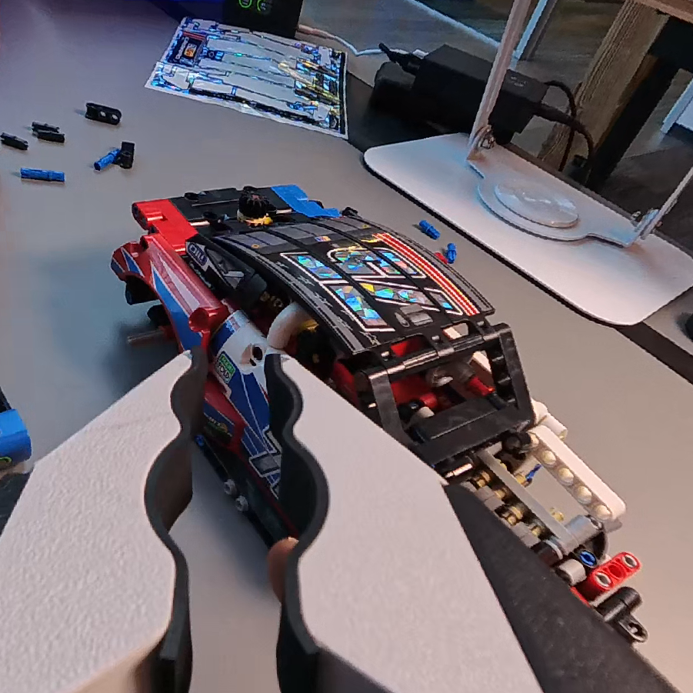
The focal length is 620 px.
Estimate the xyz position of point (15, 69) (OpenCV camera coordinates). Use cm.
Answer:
(-24.2, -19.8, 43.6)

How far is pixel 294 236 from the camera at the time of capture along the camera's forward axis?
24.9 centimetres

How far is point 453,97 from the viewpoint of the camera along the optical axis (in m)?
0.58

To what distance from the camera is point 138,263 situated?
0.791ft

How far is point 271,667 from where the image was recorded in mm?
178

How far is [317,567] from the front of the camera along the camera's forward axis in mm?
78

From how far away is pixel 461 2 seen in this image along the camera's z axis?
4.87 meters

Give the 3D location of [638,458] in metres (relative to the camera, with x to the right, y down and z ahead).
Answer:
(0.134, 0.056, 0.320)

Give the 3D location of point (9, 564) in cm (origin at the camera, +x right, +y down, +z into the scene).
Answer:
(-4.3, 2.8, 7.1)

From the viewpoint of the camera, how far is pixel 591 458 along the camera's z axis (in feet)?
1.01

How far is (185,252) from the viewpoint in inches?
9.70

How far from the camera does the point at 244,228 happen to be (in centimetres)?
26.2
